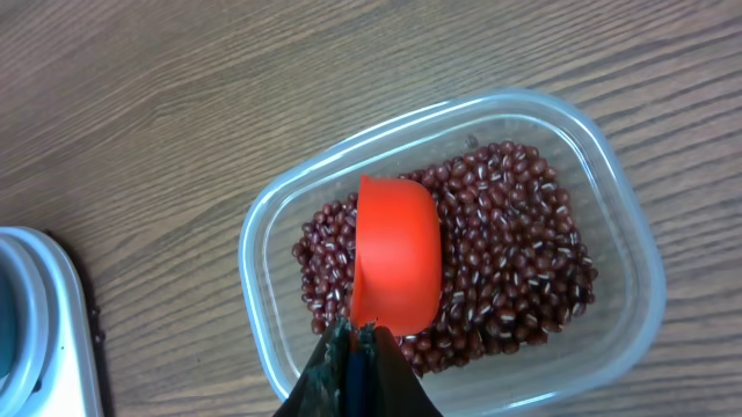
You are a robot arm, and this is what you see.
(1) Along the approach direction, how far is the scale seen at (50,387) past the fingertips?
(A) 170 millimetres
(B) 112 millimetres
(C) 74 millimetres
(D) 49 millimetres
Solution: (B)
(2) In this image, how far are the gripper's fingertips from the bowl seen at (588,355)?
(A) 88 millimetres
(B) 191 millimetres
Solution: (A)
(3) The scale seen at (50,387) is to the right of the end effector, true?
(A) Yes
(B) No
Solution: (B)
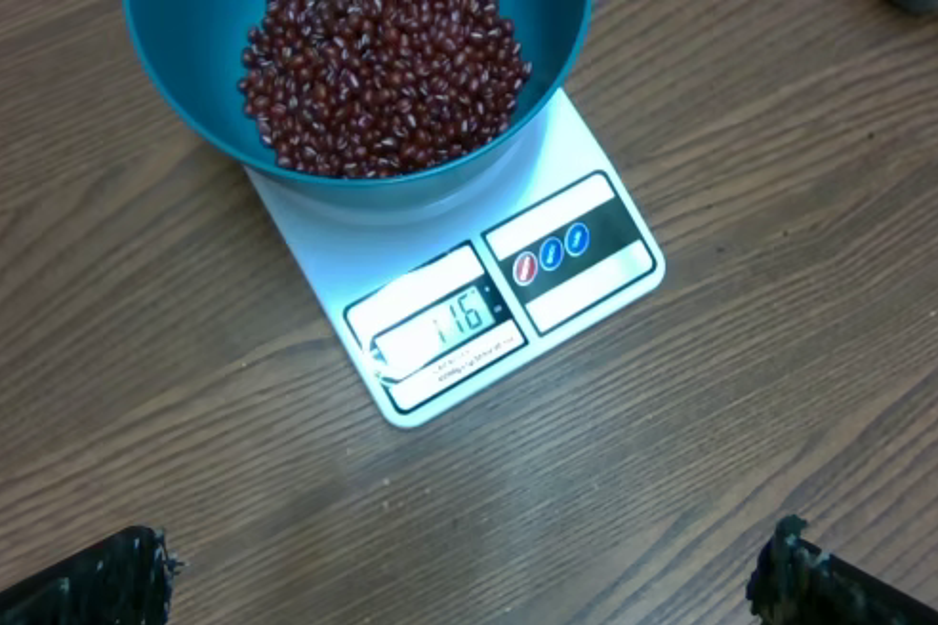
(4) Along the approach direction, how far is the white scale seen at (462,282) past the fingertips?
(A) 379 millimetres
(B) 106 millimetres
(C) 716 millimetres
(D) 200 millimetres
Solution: (D)
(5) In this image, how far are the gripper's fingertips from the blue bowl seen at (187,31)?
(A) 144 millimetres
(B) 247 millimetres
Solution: (B)
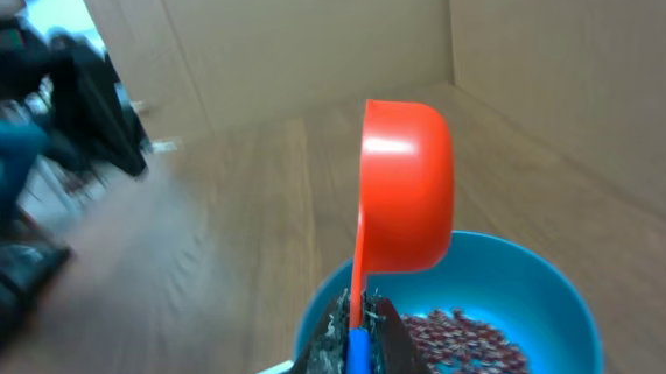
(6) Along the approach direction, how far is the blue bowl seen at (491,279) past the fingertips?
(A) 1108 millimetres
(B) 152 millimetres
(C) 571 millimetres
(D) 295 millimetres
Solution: (B)
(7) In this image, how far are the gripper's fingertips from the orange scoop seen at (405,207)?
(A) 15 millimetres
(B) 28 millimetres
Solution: (B)
